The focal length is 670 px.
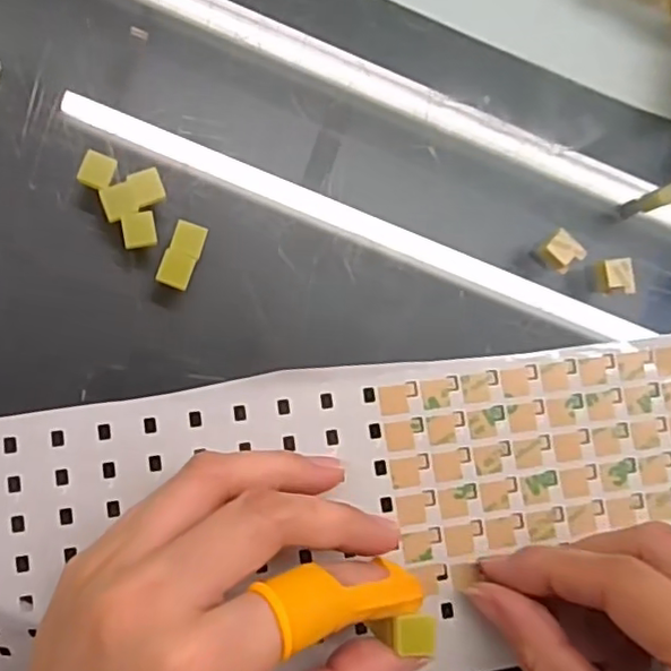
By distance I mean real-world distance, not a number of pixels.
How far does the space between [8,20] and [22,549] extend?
947 millimetres

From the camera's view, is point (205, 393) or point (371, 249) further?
point (371, 249)

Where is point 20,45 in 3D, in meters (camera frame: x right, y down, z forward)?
(-0.464, -0.431, 0.908)

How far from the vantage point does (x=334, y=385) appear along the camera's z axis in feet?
0.740

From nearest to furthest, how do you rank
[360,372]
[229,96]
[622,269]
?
[360,372] < [622,269] < [229,96]

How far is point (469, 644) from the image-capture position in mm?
228

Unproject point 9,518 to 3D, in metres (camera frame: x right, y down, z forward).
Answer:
(-0.099, 0.056, 0.189)

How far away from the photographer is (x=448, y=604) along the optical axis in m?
0.230

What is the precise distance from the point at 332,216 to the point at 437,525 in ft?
2.147

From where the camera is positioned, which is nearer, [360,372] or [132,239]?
[132,239]

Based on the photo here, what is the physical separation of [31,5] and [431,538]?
0.968m

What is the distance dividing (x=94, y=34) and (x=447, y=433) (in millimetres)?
921

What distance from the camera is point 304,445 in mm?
220

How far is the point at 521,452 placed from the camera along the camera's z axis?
9.59 inches

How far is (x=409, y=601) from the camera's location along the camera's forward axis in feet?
0.647

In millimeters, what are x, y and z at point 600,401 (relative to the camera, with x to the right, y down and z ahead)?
(88, 22, 254)

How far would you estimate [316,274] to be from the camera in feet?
2.747

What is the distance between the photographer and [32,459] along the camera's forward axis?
0.632 ft

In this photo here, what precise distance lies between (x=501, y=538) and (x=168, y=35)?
0.906 m

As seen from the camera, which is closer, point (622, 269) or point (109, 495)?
point (109, 495)

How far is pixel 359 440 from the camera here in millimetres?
226

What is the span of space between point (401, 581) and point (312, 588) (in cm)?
3.4

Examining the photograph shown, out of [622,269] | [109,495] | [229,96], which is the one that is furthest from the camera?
[229,96]
